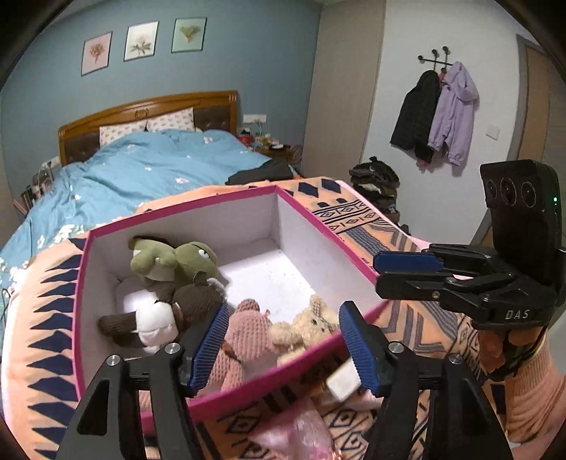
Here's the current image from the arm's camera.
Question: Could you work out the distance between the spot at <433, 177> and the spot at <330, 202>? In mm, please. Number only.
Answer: 1131

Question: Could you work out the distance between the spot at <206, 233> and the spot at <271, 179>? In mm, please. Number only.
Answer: 461

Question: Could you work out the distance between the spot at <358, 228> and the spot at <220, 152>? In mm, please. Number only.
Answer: 991

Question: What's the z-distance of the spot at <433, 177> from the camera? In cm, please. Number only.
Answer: 112.4

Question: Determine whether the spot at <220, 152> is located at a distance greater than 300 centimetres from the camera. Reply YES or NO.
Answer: NO

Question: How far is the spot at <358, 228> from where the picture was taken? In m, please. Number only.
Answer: 0.424

